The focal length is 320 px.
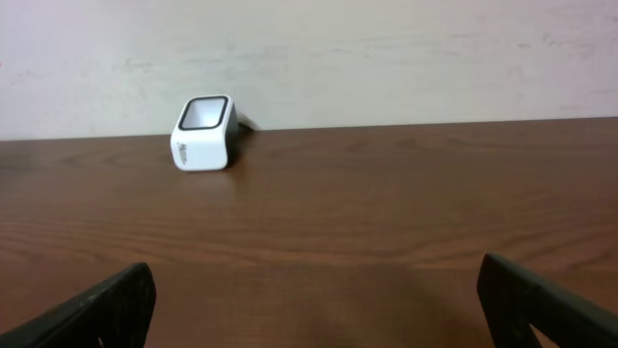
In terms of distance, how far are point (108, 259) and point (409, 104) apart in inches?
19.71

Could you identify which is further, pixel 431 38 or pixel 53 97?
pixel 53 97

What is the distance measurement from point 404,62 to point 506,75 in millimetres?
167

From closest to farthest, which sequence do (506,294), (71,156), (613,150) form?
(506,294) → (613,150) → (71,156)

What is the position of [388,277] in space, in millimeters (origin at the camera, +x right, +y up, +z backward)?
(73, -94, -295)

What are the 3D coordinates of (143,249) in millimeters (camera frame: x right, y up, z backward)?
(-187, -85, -361)

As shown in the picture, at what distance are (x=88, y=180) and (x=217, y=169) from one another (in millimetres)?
214

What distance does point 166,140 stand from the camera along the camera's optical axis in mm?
622

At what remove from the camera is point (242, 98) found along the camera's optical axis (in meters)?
0.596

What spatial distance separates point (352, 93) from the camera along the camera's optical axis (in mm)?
567

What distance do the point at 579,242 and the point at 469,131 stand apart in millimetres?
262

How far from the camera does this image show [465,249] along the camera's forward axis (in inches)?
12.35

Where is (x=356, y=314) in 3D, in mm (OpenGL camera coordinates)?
(39, -116, -266)

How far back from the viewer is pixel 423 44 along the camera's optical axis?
1.683 feet

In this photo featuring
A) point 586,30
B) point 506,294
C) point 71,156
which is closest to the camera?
point 506,294

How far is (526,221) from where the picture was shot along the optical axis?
338mm

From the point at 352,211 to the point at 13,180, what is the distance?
1.892ft

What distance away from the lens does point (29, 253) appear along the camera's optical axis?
0.375 meters

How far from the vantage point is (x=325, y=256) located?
326 mm

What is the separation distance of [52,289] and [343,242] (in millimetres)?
300

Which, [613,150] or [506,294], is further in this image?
[613,150]

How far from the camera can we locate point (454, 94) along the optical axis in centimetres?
54.7
